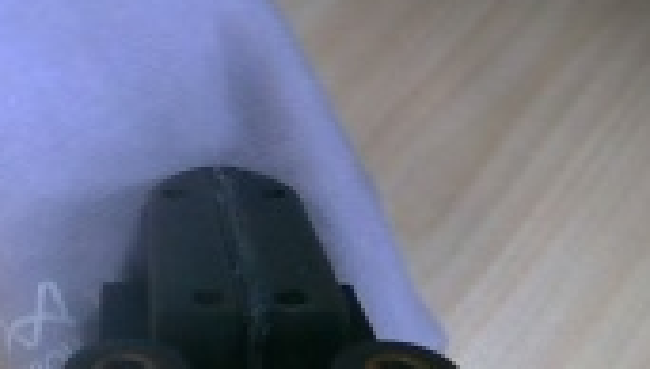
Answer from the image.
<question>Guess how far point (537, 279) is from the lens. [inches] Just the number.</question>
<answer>6.3</answer>
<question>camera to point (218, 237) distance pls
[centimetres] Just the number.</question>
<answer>8.5</answer>
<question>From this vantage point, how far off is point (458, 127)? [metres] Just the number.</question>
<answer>0.157</answer>
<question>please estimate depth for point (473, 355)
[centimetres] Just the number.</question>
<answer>15.1</answer>
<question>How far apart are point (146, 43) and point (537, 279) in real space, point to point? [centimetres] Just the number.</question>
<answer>9.2</answer>
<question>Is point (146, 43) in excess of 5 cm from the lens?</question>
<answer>yes</answer>
